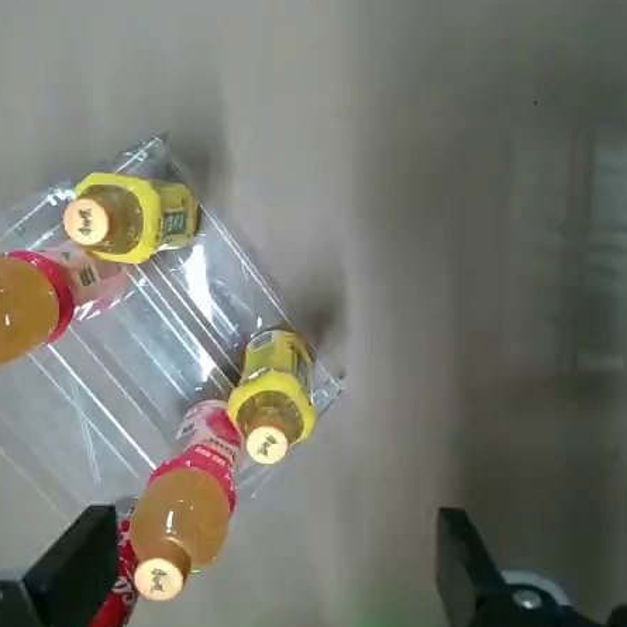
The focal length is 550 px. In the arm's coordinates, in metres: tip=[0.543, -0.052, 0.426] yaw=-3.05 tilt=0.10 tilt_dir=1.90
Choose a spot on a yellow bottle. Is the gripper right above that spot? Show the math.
Yellow bottle: at (271, 407)
Going straight down, the gripper lands at: (298, 296)
Error right in the picture ≈ -0.018 m
Error up in the picture ≈ -0.055 m
Picture right, in the arm's axes = (cos(yaw), sin(yaw)) = (cos(-3.05), sin(-3.05)) = (-0.996, -0.091)
Picture up, in the arm's axes = (-sin(yaw), cos(yaw)) = (0.091, -0.996)
Move = error right * picture right + error up * picture up = -0.018 * (-0.996, -0.091) + (-0.055) * (0.091, -0.996) = (0.013, 0.056) m
Goal = tip + move = (0.543, -0.052) + (0.013, 0.056) = (0.556, 0.004) m
Length of the move = sqrt(0.013^2 + 0.056^2) = 0.057 m
Lined up (within 0.02 m)? 0.057 >= 0.02, so no
